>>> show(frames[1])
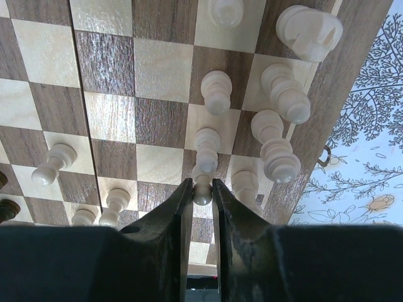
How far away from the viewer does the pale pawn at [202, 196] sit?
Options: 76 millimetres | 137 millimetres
137 millimetres
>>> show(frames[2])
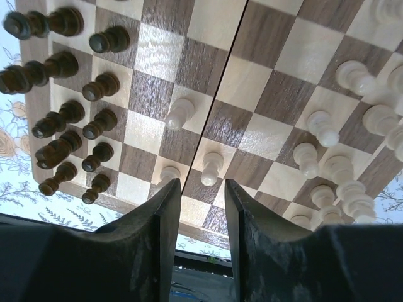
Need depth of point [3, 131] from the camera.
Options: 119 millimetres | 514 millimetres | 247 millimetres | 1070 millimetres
247 millimetres
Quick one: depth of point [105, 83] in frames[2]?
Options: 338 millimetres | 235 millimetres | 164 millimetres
164 millimetres
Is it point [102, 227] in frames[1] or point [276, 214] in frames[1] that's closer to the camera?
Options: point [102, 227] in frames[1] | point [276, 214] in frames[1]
point [102, 227] in frames[1]
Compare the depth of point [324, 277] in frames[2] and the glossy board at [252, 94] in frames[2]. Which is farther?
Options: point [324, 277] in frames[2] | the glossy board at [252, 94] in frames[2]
the glossy board at [252, 94] in frames[2]
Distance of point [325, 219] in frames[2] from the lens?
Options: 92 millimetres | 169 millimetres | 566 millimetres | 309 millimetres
169 millimetres
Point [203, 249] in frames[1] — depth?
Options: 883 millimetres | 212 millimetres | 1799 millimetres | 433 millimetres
212 millimetres
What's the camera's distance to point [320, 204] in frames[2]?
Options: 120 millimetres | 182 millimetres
182 millimetres
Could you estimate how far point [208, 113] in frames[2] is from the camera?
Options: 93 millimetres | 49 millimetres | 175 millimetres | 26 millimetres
175 millimetres
